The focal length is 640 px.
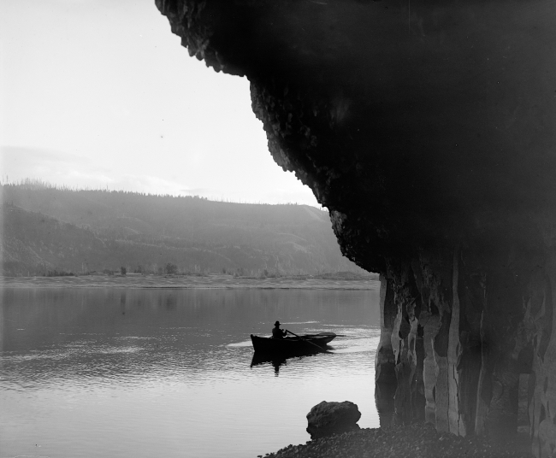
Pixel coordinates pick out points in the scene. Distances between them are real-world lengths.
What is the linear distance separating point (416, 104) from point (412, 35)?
1388 mm

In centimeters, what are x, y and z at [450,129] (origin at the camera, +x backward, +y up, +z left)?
(-1184, 183, -317)

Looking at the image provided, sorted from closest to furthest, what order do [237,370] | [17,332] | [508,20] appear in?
[508,20] < [237,370] < [17,332]

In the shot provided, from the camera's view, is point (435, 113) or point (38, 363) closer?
point (435, 113)

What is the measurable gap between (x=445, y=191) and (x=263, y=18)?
4864 millimetres

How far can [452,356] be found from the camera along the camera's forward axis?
1394cm

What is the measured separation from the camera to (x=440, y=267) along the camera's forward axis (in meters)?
13.7

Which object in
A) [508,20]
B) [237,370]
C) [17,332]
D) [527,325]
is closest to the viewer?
[508,20]

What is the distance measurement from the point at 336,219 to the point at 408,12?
7.34 m

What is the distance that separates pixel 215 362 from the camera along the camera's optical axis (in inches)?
1375

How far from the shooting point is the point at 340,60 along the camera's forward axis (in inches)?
443

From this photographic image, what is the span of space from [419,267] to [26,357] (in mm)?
27474

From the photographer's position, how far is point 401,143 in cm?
1231

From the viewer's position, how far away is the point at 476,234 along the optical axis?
496 inches

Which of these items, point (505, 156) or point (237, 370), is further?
point (237, 370)

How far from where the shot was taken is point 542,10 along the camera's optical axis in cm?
997

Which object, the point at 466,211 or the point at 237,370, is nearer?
the point at 466,211

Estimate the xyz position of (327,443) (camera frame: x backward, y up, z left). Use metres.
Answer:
(-15.98, -5.32, -1.22)

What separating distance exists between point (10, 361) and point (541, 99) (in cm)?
3130

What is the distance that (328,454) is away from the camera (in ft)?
48.8

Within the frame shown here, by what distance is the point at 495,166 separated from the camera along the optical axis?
1177cm

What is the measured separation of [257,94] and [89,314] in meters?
53.0

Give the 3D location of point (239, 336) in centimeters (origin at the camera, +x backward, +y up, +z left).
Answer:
(-4631, -772, 274)
